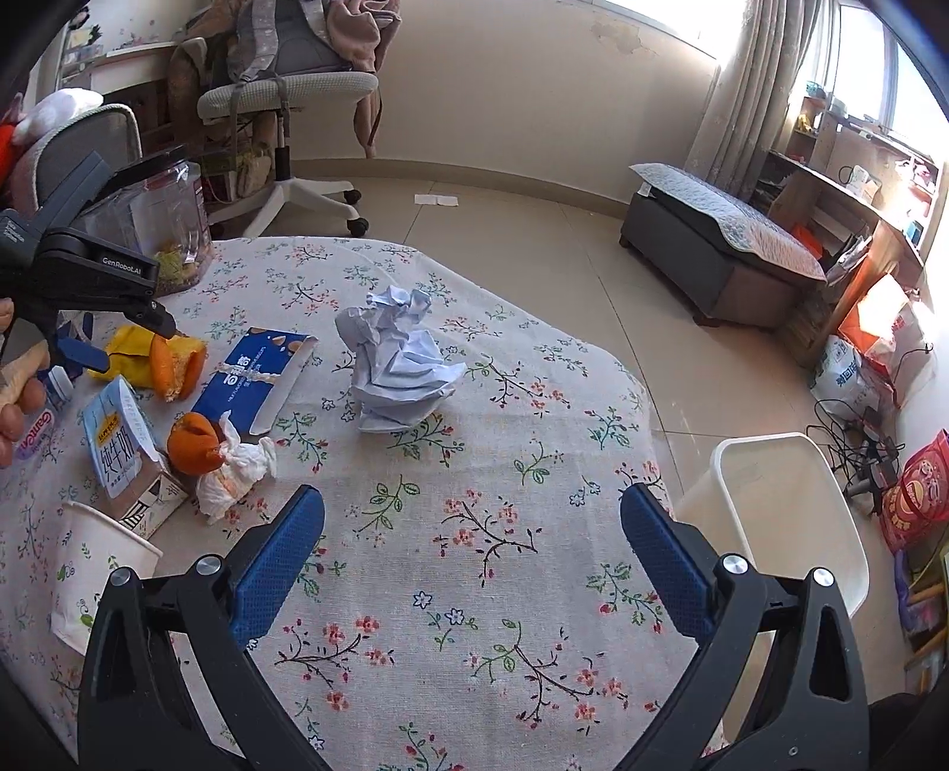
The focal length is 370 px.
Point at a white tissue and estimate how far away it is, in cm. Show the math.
Pixel: (403, 378)
Edges: (386, 290), (418, 422)
Apparent size = √((418 - 386)² + (422 - 290)²) = 136 px
True size ≈ 7.7 cm
Depth = focal length × true size / apparent size = 370 × 7.7 / 136 = 20.9 cm
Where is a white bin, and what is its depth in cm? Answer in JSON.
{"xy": [769, 502], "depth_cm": 34.2}
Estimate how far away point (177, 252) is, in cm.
28.6
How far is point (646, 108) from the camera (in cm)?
117.8
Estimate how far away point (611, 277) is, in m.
1.062
